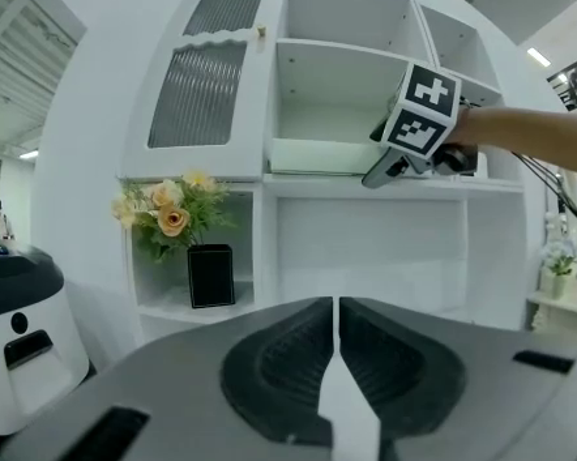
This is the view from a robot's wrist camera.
> Which has the larger depth value, the board at (311, 156) or the spot at pixel (377, 226)?
The spot at pixel (377, 226).
> Of the spot at pixel (490, 140) and the spot at pixel (296, 131), is the latter farther from the camera? (Y/N)
Y.
> how much further is the spot at pixel (443, 217) than the spot at pixel (213, 255) from the cam
0.160 m.
> Find the depth of the spot at pixel (231, 184).
0.338 m.
> How far is the spot at pixel (327, 139) from me, looking through this camera?
0.555 m.
> I want to know how far the board at (311, 156) is from the spot at pixel (296, 131).
0.298 m.
